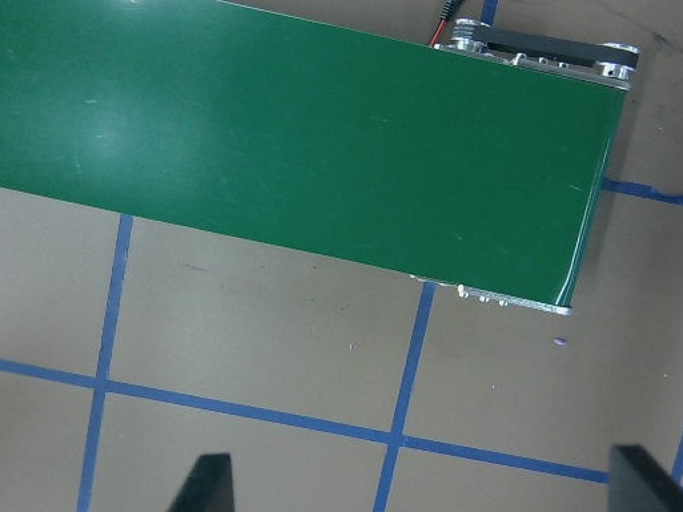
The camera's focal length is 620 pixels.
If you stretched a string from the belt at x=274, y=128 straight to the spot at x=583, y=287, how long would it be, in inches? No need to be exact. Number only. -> 11
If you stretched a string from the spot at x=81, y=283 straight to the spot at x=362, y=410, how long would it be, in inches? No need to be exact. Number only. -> 10
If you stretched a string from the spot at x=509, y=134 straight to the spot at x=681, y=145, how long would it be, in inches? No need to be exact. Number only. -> 7
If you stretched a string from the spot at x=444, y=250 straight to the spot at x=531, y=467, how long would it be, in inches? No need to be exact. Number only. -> 9
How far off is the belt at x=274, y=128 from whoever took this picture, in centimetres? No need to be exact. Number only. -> 40
